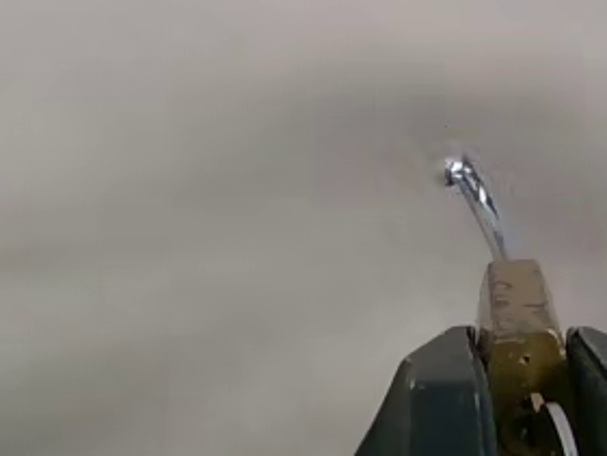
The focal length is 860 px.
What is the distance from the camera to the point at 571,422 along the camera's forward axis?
0.09 meters

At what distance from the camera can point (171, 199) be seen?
208 millimetres

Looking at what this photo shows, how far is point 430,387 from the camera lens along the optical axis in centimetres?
7.9

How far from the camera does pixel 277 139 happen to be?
0.24 metres

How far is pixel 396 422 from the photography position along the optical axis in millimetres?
75

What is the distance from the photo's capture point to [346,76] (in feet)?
0.89

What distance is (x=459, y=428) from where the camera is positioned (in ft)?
0.23

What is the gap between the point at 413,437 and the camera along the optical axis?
0.232 feet

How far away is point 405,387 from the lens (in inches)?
3.15
